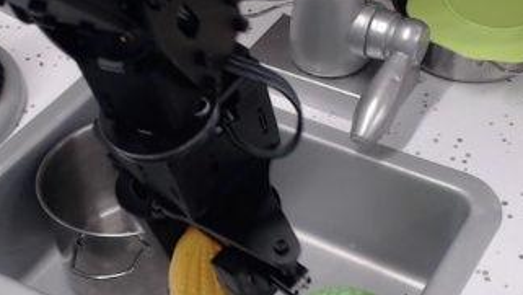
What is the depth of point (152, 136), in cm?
31.8
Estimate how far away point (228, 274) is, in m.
0.36
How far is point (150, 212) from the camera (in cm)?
39.3
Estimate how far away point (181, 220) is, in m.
0.41
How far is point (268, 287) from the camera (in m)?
0.40
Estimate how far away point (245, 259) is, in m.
0.36
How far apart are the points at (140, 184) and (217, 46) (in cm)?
9.5
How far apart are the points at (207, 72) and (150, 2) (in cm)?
4.6
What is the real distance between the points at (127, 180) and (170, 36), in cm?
12.1
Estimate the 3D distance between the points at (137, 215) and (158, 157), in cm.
8.8
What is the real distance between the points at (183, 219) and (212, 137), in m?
0.09
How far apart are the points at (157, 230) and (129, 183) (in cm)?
2.8
